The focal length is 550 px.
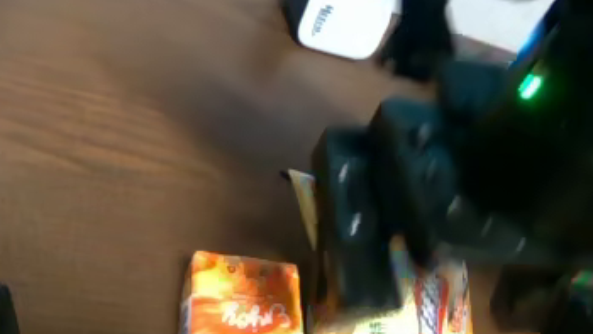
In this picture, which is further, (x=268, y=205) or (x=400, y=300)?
(x=268, y=205)

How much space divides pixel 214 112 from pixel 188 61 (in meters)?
0.05

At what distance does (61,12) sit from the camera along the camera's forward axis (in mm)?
381

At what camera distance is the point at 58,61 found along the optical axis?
13.59 inches

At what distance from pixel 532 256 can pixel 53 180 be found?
230 mm

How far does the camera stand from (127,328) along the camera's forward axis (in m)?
0.25

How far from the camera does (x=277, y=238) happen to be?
1.067 ft

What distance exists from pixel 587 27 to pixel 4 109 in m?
0.29

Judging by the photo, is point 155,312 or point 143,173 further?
point 143,173

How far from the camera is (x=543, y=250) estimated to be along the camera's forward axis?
0.16m

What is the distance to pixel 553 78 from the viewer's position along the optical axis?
14.5 centimetres

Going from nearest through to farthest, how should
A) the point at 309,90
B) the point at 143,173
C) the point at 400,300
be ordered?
the point at 400,300 < the point at 143,173 < the point at 309,90

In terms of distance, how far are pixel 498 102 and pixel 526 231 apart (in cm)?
3.7

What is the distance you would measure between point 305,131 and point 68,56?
0.569ft

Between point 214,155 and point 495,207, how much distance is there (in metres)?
0.22

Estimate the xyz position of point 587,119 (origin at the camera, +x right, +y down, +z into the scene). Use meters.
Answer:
(0.073, -0.012, 0.140)

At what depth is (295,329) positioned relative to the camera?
25.0 cm

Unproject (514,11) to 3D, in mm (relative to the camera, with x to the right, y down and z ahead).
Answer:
(279, -200, 700)

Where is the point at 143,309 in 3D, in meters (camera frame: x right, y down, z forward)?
(-0.071, 0.065, 0.257)

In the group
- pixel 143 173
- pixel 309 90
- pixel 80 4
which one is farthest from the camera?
pixel 309 90

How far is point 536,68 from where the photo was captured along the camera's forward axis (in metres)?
0.15

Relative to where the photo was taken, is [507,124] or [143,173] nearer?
[507,124]

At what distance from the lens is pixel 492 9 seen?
69.4cm
